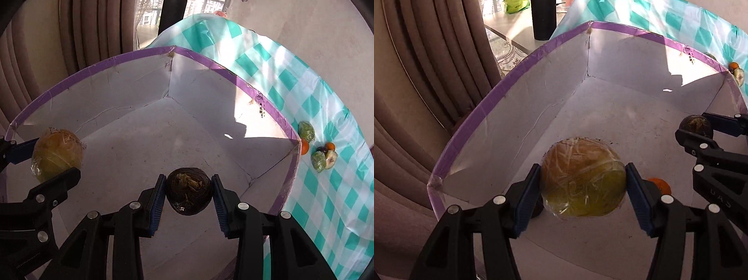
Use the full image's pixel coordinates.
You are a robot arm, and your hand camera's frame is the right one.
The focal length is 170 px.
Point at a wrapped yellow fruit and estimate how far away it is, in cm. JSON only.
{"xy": [583, 177], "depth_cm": 9.2}
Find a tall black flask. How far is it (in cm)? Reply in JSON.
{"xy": [543, 0], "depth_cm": 32.3}
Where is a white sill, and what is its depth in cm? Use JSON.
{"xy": [510, 26], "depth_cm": 50.6}
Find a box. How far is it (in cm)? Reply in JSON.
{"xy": [519, 73], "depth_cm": 16.6}
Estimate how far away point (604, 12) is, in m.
0.27
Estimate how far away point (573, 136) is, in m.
0.25
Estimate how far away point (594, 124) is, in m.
0.26
